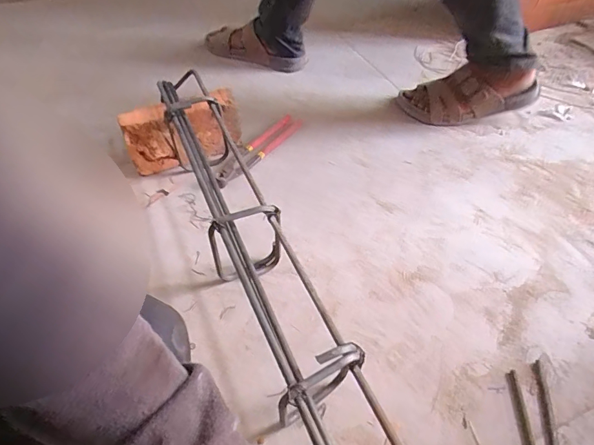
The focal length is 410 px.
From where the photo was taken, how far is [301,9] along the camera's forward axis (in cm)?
87.5

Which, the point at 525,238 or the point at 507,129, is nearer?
the point at 525,238

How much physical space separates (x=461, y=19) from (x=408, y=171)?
1.168 feet

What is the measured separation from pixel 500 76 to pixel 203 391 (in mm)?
728

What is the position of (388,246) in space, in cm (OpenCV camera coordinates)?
(13.5, 3.5, 60.1)

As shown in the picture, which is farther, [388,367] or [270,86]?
[270,86]

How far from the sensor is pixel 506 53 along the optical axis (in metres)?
0.691

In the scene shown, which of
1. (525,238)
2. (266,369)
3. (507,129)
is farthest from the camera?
(507,129)

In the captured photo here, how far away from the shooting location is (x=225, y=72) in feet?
3.186

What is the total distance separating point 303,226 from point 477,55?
0.444m

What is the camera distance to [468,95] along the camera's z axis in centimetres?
77.7

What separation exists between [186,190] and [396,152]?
1.239 ft

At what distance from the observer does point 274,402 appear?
0.459 meters

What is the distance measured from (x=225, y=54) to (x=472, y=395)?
871 millimetres

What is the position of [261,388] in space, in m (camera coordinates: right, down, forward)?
(-0.040, 0.191, 0.468)

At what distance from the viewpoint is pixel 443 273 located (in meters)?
0.568

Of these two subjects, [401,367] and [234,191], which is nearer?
[401,367]

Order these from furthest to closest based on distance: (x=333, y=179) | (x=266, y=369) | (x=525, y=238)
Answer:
(x=333, y=179), (x=525, y=238), (x=266, y=369)

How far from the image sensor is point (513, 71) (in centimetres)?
72.1

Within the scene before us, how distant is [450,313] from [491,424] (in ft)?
0.443

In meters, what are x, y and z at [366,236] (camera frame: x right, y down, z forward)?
(0.105, 0.021, 0.617)

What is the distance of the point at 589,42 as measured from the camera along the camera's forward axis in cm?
92.7

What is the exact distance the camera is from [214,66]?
0.989m
